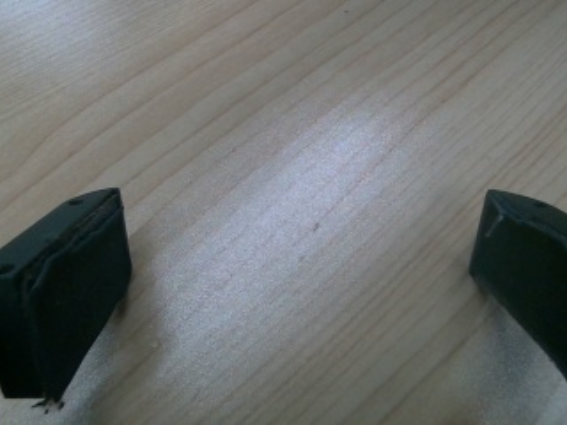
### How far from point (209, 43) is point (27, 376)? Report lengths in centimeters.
Approx. 11.1 cm

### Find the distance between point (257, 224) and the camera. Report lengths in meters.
Approx. 0.105 m

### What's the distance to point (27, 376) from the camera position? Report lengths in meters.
Approx. 0.060 m

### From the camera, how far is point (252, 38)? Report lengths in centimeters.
Approx. 13.3 cm

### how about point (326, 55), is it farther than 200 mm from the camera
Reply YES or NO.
NO

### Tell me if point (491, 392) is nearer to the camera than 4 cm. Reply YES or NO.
NO

